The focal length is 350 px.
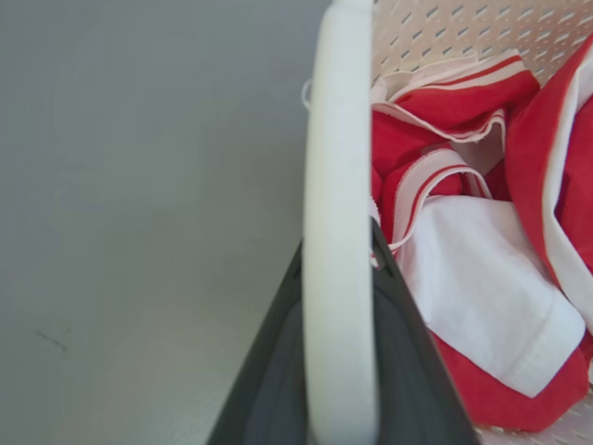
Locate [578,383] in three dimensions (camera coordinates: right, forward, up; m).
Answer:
(0.120, 0.136, -0.069)

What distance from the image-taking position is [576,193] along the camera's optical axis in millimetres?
149

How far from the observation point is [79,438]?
0.232 metres

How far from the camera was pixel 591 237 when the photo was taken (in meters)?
0.147

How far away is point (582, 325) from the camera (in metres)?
0.124

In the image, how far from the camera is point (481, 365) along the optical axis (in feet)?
0.447

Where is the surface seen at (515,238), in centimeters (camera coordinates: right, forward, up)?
(10.0, 14.9, -0.7)

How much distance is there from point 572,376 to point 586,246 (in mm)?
60

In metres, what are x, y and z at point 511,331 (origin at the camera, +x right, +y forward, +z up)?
(0.084, 0.129, -0.043)

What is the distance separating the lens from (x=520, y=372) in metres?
0.129

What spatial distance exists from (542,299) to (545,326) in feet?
0.033

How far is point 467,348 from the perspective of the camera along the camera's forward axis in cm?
13.8

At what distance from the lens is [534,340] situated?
0.124 m

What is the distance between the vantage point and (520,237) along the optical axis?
0.489ft
